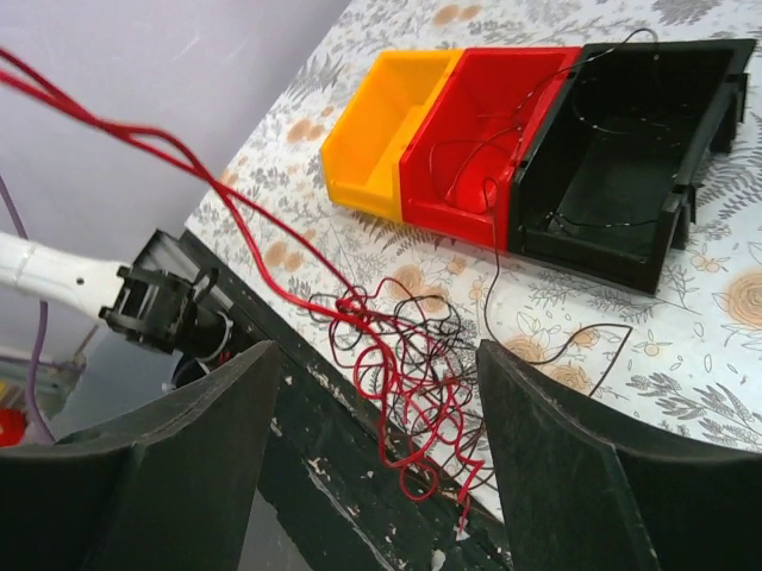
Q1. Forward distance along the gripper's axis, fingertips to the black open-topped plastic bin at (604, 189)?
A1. 24.7 centimeters

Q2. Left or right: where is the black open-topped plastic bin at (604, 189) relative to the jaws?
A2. right

